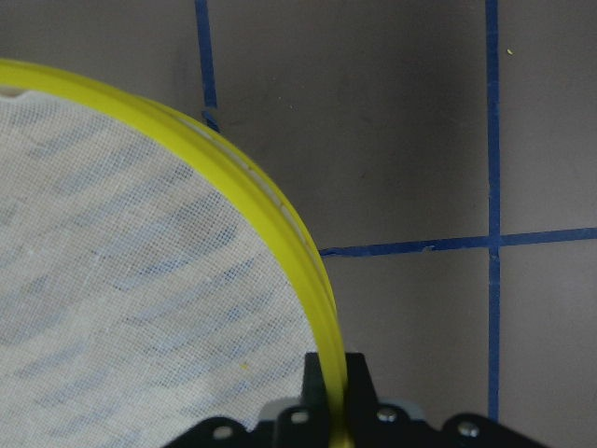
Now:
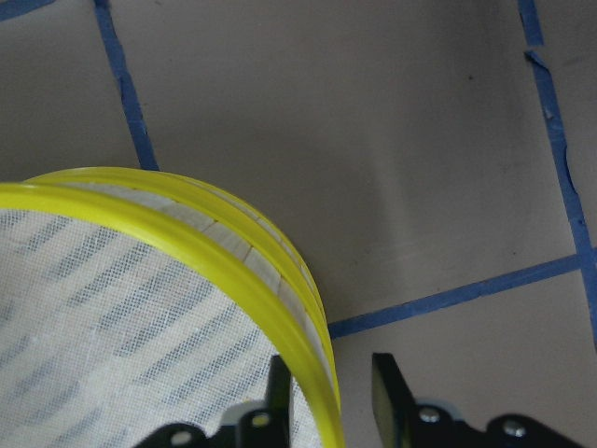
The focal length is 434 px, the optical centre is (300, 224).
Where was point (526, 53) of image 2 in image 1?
[202, 111]
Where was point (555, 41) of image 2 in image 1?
[224, 106]
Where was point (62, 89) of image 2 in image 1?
out of view
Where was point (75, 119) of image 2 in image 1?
out of view
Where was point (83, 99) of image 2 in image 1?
out of view
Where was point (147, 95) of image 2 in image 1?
out of view
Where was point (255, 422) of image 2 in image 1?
on the gripper
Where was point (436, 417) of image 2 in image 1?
on the gripper
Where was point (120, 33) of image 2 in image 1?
out of view
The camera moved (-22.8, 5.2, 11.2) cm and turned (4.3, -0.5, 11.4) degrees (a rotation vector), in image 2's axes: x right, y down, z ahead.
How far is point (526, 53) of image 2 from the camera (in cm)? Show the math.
In image 1: (202, 111)
Lens distortion: small
Without the rotation = (202, 111) rotated by (-4.3, 0.5, -11.4) degrees = (191, 166)
Disparity in x = 191 - 526 = -335 px
Pixels from centre = 191 - 300 = -109 px
Depth = (focal length * move right - pixels from centre * move ahead) / disparity = (434 * (-22.8) - (-109) * 11.2) / (-335) = (-9895.2 - (-1220.8)) / (-335) = -8674.4 / (-335) = 25.9 cm
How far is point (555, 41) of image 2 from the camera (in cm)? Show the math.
In image 1: (224, 106)
Lens distortion: small
Without the rotation = (224, 106) rotated by (-4.3, 0.5, -11.4) degrees = (211, 157)
Disparity in x = 211 - 555 = -344 px
Pixels from centre = 211 - 300 = -89 px
Depth = (focal length * move right - pixels from centre * move ahead) / disparity = (434 * (-22.8) - (-89) * 11.2) / (-344) = (-9895.2 - (-996.8)) / (-344) = -8898.4 / (-344) = 25.9 cm
